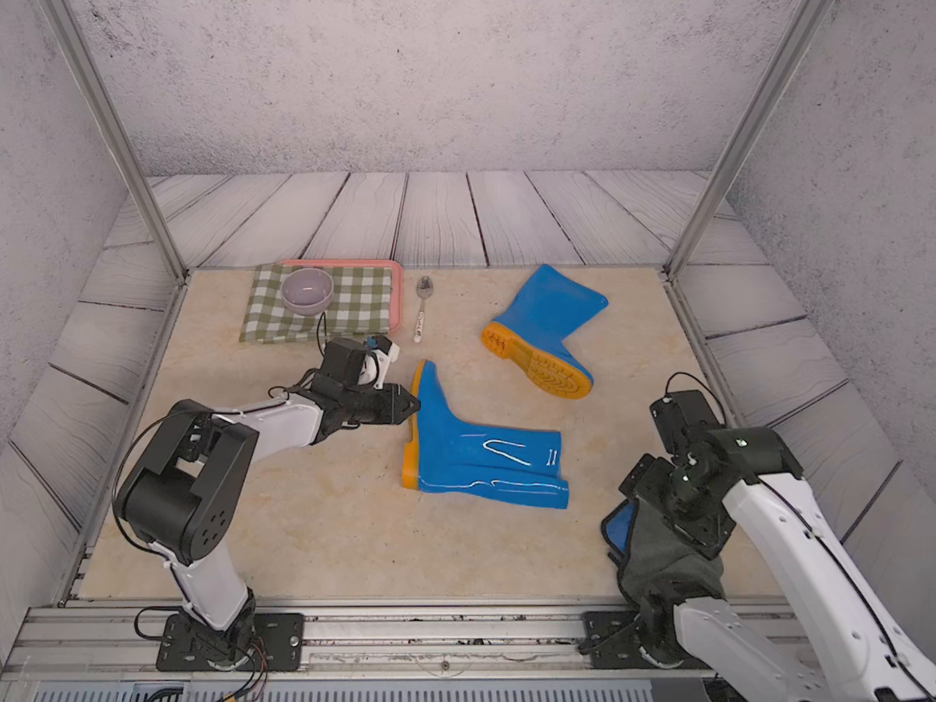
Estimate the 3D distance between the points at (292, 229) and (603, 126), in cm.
68.0
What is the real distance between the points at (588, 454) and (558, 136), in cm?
60.5
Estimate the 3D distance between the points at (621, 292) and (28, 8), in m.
1.217
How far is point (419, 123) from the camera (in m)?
0.995
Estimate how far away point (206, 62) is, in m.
0.910
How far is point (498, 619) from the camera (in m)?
0.778
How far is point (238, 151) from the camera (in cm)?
104.2
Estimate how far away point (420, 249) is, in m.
1.229
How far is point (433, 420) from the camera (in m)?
0.933
